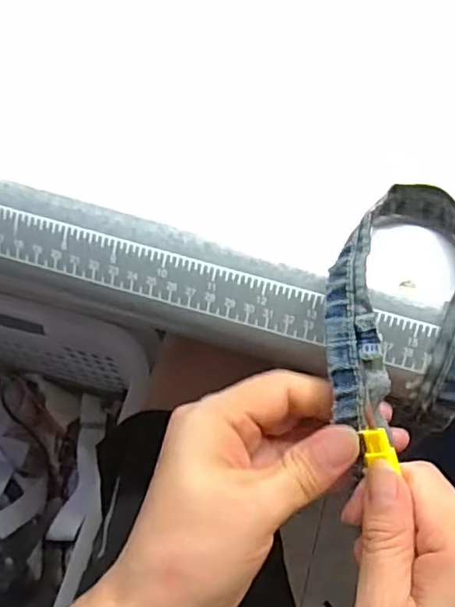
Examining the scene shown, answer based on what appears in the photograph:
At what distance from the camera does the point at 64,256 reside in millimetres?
324

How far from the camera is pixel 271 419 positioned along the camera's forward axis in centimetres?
27.5

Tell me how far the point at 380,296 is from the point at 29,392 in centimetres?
80.2

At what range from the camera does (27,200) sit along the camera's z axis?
12.74 inches

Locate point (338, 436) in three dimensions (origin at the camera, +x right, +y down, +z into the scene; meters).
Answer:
(0.047, 0.057, 0.251)

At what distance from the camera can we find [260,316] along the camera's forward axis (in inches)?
11.94

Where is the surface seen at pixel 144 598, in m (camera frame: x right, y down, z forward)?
(-0.031, 0.113, 0.232)

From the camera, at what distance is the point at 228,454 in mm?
260

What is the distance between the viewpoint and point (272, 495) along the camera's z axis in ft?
0.80

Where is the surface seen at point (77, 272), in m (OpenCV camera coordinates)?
(-0.072, -0.013, 0.325)

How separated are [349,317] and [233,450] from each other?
76 millimetres

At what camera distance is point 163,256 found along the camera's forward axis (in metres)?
0.31

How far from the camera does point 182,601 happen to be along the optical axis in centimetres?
22.9

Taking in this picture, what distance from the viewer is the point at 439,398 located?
11.27 inches
